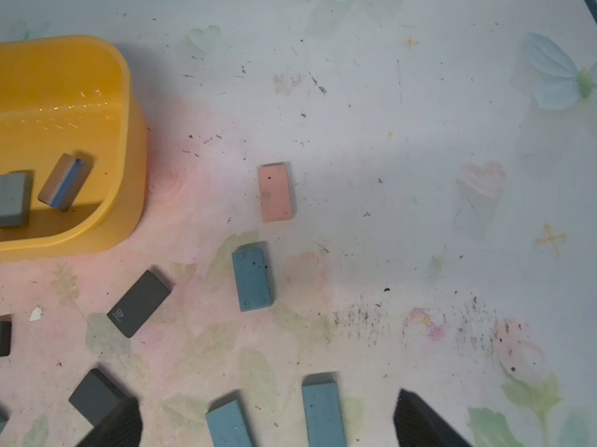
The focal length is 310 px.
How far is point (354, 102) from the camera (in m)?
0.299
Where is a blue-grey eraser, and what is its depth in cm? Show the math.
Pixel: (326, 432)
Edge pixels: (306, 424), (342, 418)
Span in the image = sqrt((342 - 306)^2 + (424 - 418)^2) = 36 px
Real span: about 2.5 cm
Depth = focal length * real span / span in the image = 310 * 2.5 / 36 = 21.5 cm
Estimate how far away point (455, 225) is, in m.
0.260
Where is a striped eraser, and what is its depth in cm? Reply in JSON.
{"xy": [66, 178], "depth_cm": 26.7}
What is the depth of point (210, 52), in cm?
32.5
